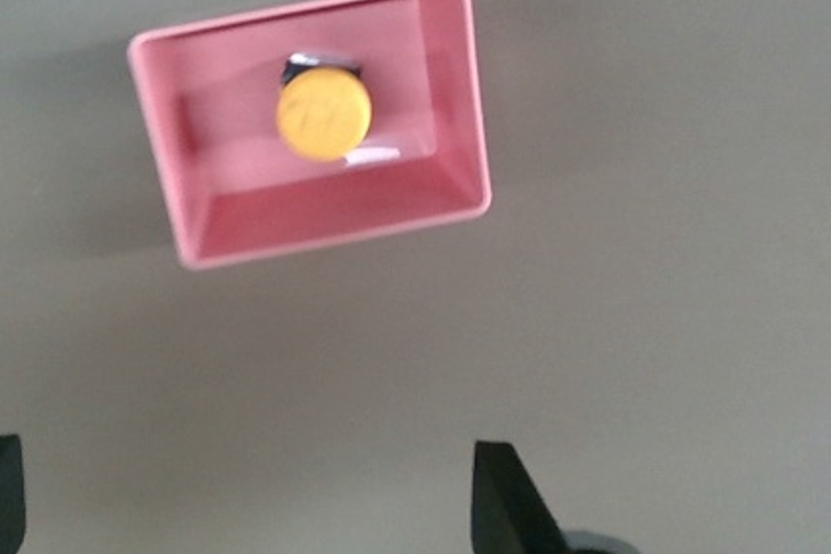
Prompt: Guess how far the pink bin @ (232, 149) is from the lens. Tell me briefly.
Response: 40.6 centimeters.

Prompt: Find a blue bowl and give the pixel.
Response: This image doesn't seem to have a blue bowl in it.

